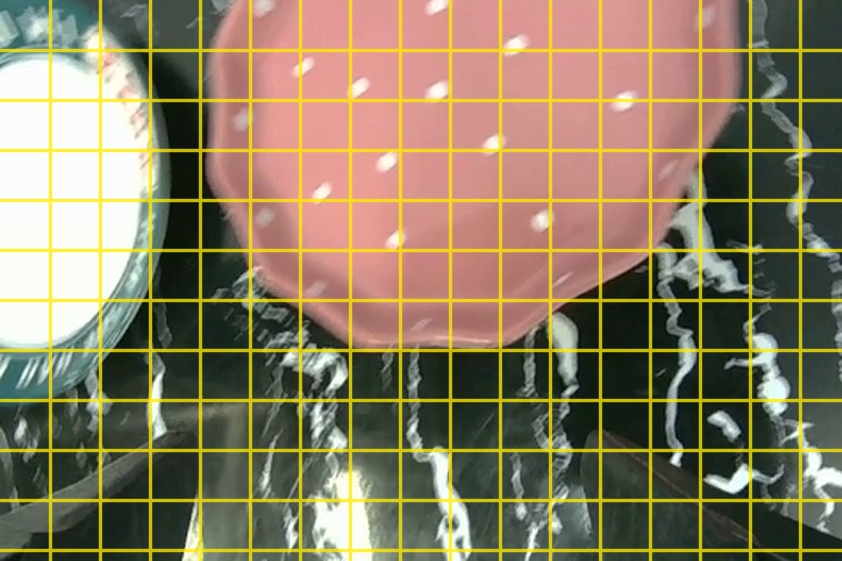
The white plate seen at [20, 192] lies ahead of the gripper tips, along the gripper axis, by 21.8 cm.
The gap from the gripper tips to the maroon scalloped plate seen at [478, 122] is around 14.5 cm.
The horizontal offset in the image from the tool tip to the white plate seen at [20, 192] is 19.4 cm left.
